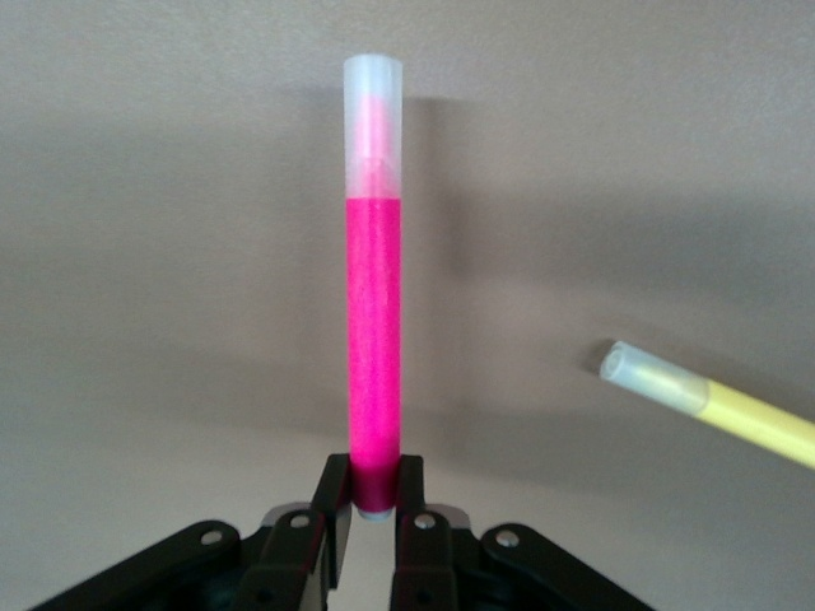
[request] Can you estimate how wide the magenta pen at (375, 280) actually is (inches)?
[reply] 0.6 inches
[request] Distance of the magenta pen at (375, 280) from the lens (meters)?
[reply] 0.131 meters
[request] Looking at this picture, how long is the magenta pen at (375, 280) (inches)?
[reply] 5.0 inches
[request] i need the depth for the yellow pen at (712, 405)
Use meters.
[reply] 0.173 meters
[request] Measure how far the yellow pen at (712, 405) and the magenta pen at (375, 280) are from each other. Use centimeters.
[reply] 13.1 centimeters
